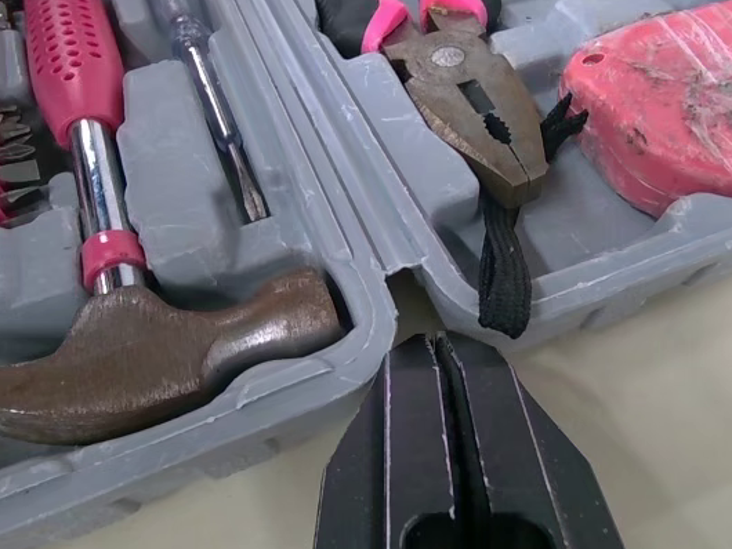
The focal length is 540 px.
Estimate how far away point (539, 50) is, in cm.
13.8
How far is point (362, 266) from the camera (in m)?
0.102
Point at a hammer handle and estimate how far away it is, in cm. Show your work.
Location: (75, 66)
Edges: (30, 72), (117, 48)
Apparent size = sqrt((117 - 30)^2 + (72 - 48)^2) = 90 px
True size ≈ 2.3 cm
Distance = focal length * true size / apparent size = 540 * 2.3 / 90 = 13.8 cm
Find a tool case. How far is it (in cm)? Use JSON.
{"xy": [370, 197], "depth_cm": 11.1}
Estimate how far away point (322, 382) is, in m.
0.090
